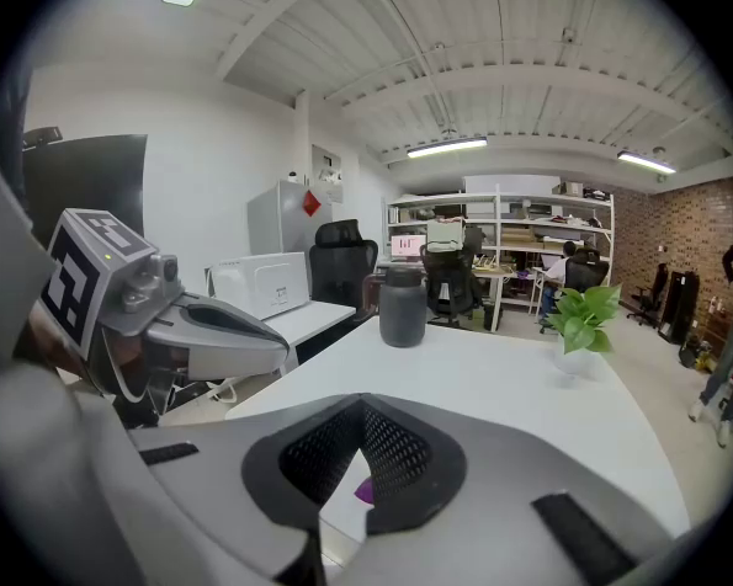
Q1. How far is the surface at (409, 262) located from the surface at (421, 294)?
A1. Roughly 256 centimeters

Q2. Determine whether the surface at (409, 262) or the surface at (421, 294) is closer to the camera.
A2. The surface at (421, 294)

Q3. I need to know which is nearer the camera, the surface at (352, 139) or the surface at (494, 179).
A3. The surface at (352, 139)

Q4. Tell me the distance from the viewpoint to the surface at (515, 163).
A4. Roughly 231 centimeters

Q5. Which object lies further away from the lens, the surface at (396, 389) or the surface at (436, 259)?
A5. The surface at (436, 259)

